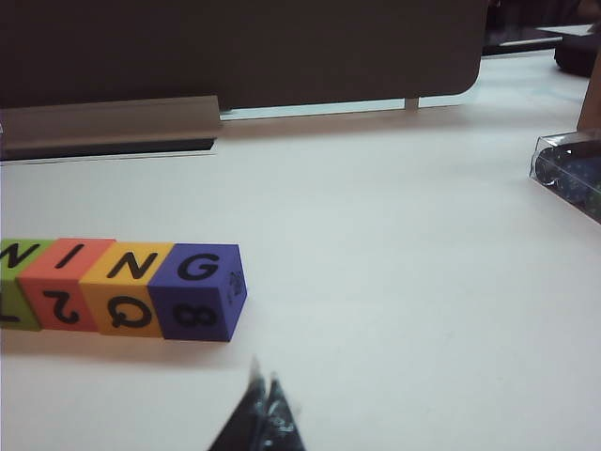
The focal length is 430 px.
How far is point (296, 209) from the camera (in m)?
0.471
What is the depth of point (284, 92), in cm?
70.7
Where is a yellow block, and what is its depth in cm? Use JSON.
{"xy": [114, 286], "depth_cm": 29.6}
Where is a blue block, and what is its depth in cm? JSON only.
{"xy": [197, 288], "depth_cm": 28.6}
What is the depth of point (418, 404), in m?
0.257
